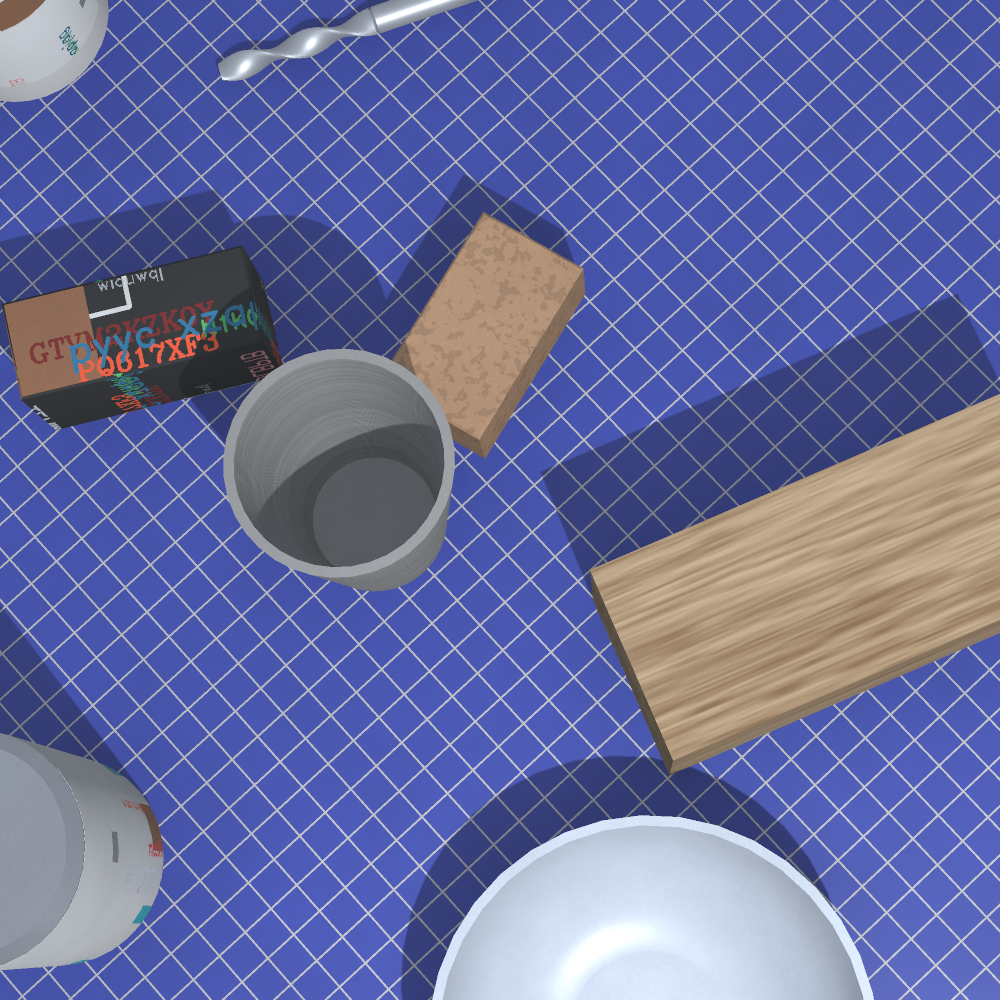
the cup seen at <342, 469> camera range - 792 mm
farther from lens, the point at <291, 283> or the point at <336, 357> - the point at <291, 283>
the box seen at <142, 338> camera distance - 757 mm
